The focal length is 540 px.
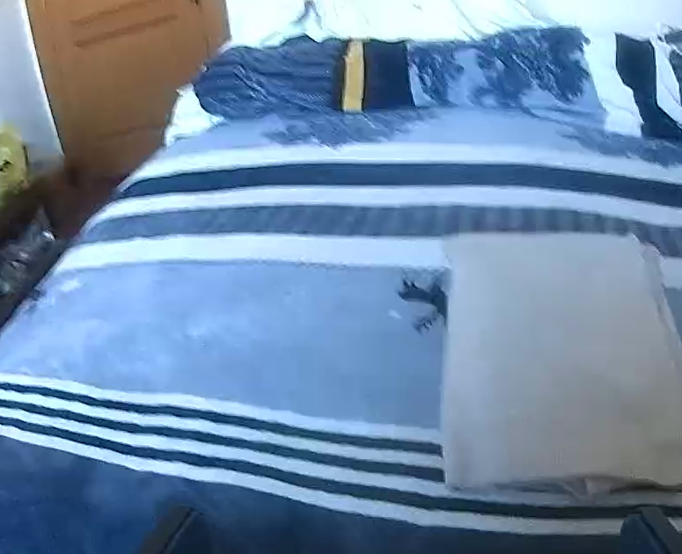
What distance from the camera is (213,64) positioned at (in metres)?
1.210

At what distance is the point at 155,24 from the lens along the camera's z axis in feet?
6.863

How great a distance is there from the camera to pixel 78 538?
1.236ft

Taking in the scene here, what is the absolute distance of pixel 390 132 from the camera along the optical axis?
1062mm

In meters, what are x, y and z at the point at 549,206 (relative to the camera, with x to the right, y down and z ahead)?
(0.298, -0.109, 0.741)

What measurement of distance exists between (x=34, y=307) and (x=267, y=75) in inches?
29.49

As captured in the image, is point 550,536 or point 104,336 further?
point 104,336

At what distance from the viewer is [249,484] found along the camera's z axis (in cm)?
41.0

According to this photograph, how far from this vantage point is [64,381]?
547 millimetres

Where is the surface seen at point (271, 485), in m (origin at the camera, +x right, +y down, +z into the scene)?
(-0.059, 0.164, 0.407)

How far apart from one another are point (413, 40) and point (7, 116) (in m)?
1.939

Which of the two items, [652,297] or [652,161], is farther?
[652,161]

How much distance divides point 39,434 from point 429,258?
0.491m

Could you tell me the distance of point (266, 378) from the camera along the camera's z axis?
512 millimetres

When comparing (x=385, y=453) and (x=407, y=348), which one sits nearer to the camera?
(x=385, y=453)

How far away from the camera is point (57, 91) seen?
7.581ft

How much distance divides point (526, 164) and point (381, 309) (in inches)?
18.30
